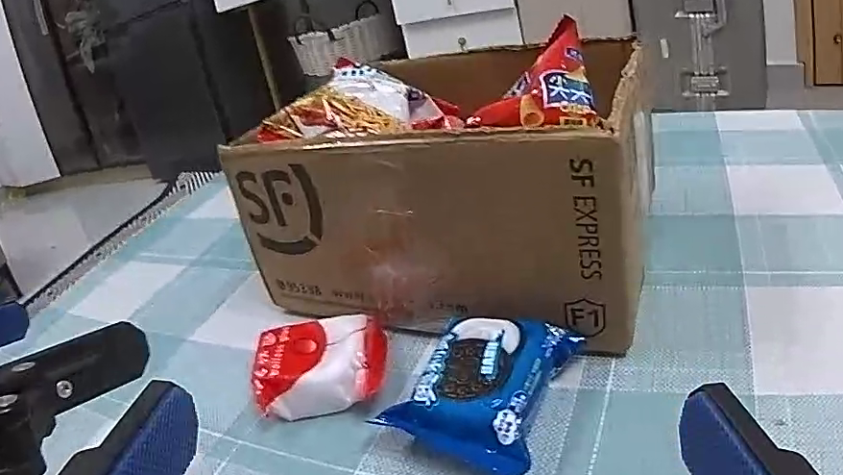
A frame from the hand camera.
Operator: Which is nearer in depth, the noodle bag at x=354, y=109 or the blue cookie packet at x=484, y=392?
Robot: the blue cookie packet
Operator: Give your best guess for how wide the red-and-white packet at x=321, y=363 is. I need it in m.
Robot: about 0.071 metres
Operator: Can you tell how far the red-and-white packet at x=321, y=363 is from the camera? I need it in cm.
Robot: about 28.5 centimetres
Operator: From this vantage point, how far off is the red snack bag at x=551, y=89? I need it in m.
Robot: about 0.305 metres
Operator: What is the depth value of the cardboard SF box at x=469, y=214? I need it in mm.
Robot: about 266 millimetres
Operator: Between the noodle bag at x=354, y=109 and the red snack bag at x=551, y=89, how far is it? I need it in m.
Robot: about 0.121 metres
